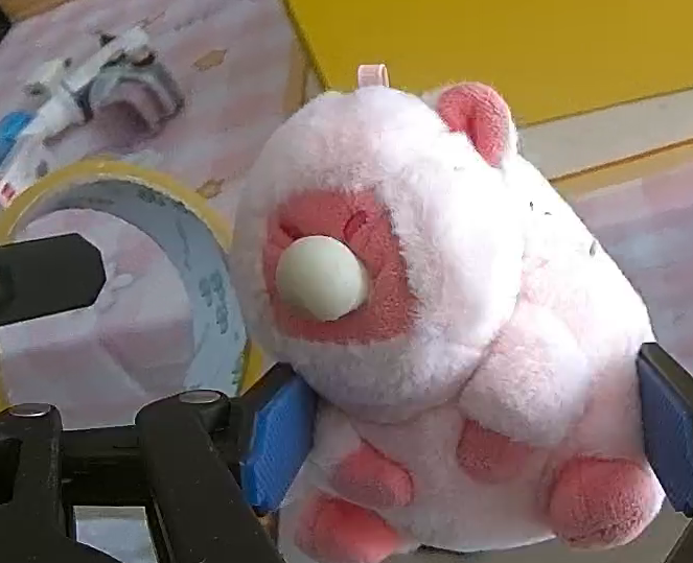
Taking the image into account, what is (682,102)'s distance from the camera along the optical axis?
32.4 centimetres

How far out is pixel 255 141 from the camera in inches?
16.72

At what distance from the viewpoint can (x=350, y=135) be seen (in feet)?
0.378

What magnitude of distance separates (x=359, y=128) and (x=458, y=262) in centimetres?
2.5

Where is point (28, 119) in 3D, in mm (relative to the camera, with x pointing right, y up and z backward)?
(-230, 107, -517)

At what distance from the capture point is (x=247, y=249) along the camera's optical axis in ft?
0.411

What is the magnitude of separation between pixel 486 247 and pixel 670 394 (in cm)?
3.4

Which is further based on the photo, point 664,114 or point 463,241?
point 664,114

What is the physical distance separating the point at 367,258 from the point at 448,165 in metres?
0.018

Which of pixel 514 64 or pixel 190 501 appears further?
pixel 514 64

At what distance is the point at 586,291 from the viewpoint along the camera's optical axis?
118 mm

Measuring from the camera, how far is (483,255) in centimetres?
11.0

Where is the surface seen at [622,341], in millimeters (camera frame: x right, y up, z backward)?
(43, -10, -118)

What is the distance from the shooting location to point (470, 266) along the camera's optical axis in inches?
4.30

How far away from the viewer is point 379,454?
12.4 centimetres

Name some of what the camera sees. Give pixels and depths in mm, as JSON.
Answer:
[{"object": "pink plush toy", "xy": [444, 319], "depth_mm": 111}]

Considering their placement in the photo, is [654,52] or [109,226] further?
[109,226]

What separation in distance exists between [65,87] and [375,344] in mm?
455
